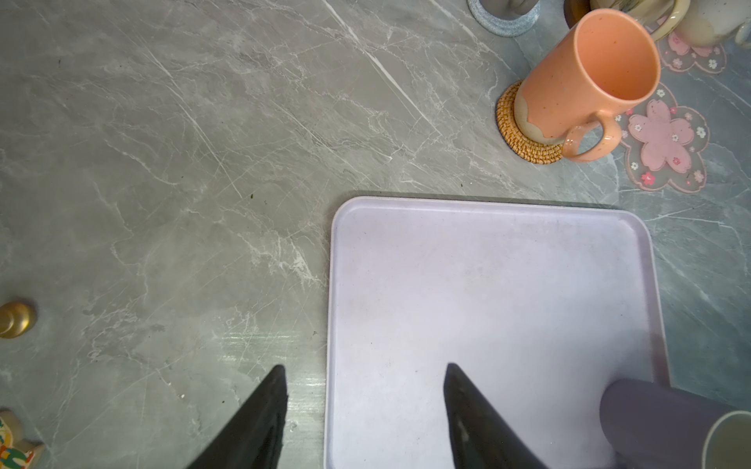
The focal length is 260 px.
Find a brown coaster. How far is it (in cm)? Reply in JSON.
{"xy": [538, 153], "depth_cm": 32.3}
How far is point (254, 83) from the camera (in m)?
0.30
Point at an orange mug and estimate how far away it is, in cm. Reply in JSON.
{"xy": [575, 74], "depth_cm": 23.6}
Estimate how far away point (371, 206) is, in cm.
28.8
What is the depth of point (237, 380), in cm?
25.2
